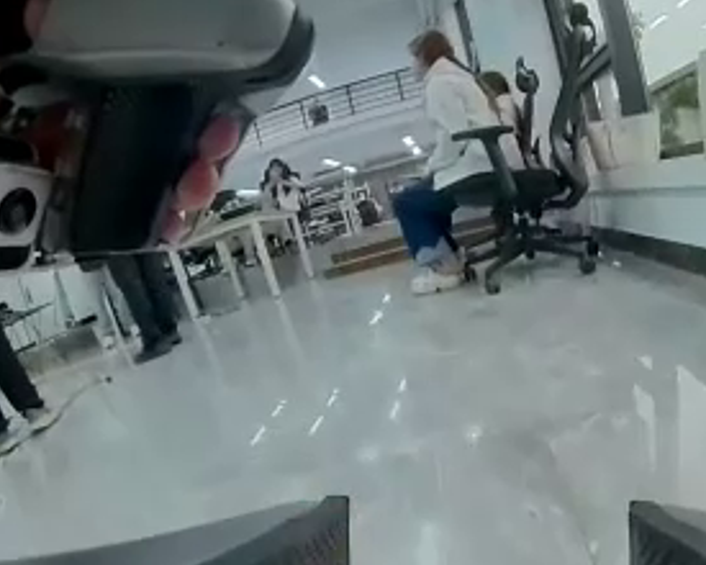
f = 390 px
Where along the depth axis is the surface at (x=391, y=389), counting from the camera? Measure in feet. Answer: 3.1 ft
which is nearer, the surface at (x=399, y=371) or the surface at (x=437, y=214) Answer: the surface at (x=399, y=371)
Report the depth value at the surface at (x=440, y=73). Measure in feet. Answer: 5.2 ft
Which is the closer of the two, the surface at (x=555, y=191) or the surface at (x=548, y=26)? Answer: the surface at (x=555, y=191)
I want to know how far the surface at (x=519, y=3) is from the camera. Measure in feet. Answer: 8.0 ft
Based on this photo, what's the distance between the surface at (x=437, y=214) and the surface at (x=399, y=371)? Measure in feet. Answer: 3.8 ft
